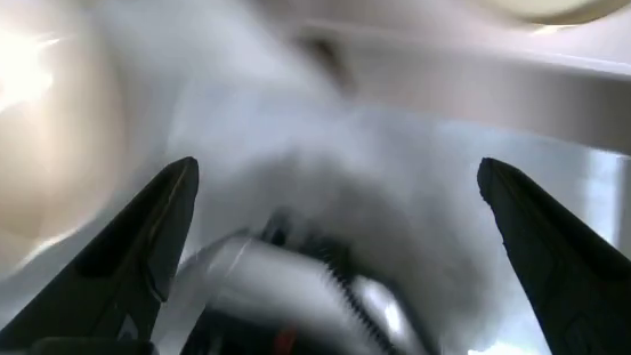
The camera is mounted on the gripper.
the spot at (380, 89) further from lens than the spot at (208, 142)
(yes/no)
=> no
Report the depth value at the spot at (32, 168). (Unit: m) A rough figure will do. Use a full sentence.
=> The spot at (32, 168) appears at a camera distance of 0.59 metres.
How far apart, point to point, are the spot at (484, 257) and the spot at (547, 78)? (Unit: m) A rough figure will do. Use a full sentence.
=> Going straight from the spot at (484, 257) to the spot at (547, 78) covers 0.31 metres.
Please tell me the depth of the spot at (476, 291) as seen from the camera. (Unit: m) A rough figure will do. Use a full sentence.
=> The camera is separated from the spot at (476, 291) by 0.64 metres.
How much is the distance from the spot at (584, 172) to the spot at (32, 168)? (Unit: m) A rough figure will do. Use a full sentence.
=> The segment joining the spot at (584, 172) and the spot at (32, 168) has a length of 0.87 metres.
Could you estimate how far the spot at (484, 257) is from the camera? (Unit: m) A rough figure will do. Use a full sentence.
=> Measured from the camera, the spot at (484, 257) is 0.64 metres away.
